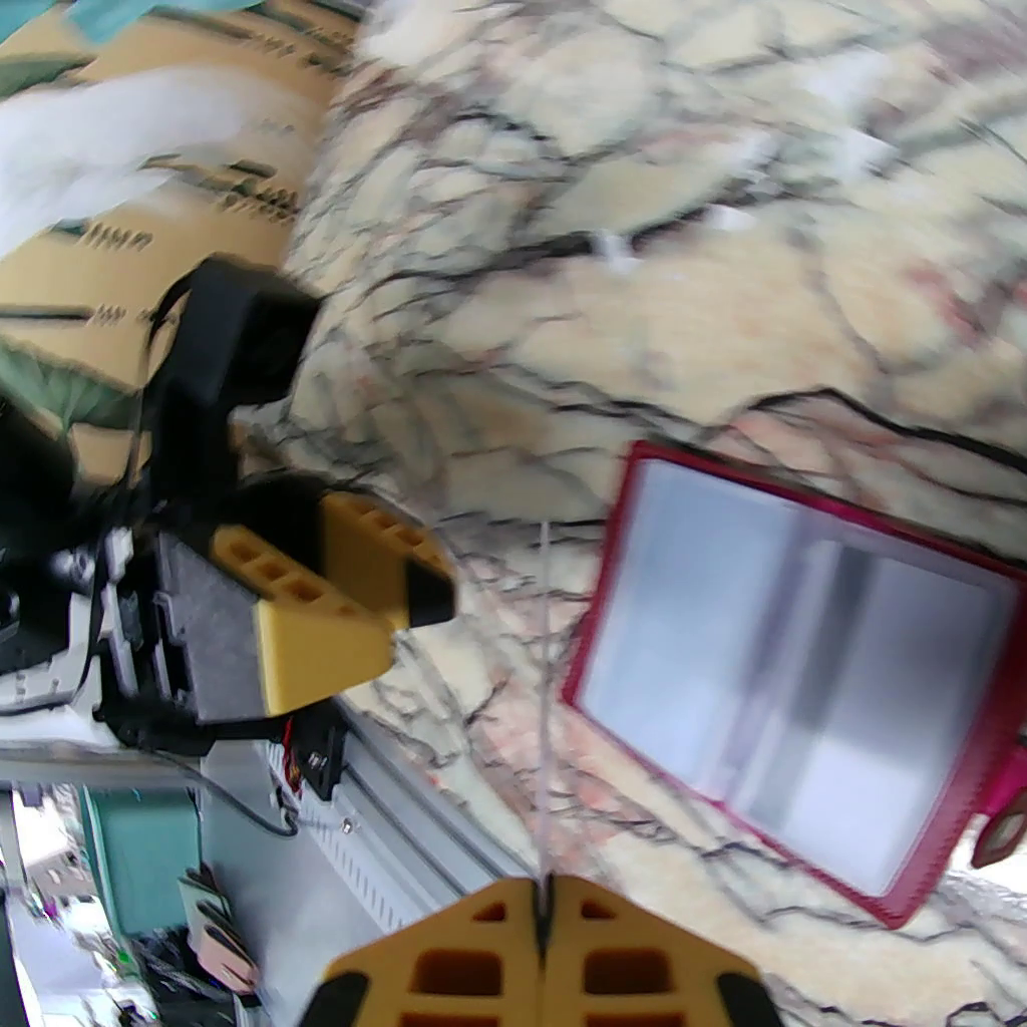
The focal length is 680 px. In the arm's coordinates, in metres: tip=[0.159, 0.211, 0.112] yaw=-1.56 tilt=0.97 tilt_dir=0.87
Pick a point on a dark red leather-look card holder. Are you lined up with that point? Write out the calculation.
Dark red leather-look card holder: pixel (834, 672)
Where the gripper would land, going straight down: (853, 721)
Error right in the image ≈ -0.007 m
Error up in the image ≈ 0.013 m
Image right, in the arm's axes = (cos(yaw), sin(yaw)) = (cos(-1.56), sin(-1.56)) = (0.011, -1.000)
Image up, in the arm's axes = (-sin(yaw), cos(yaw)) = (1.000, 0.011)
Move = error right * image right + error up * image up = -0.007 * (0.011, -1.000) + 0.013 * (1.000, 0.011) = (0.013, 0.007) m
New position = tip + move = (0.159, 0.211) + (0.013, 0.007) = (0.172, 0.218) m
Distance to move = sqrt(0.013^2 + 0.007^2) = 0.015 m
Lined up (within 0.02 m)? 0.015 < 0.02, so yes
